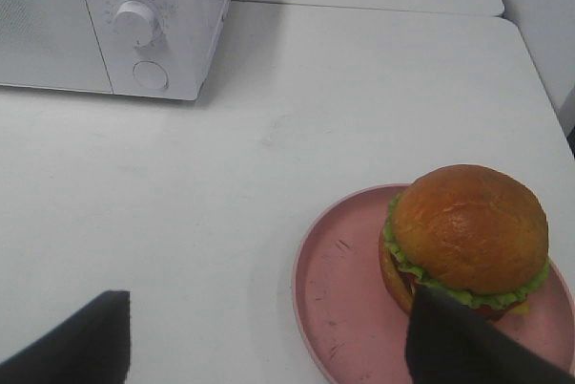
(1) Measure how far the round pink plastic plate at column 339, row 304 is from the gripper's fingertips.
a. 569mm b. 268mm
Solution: b. 268mm
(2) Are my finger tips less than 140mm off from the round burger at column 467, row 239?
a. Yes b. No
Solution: b. No
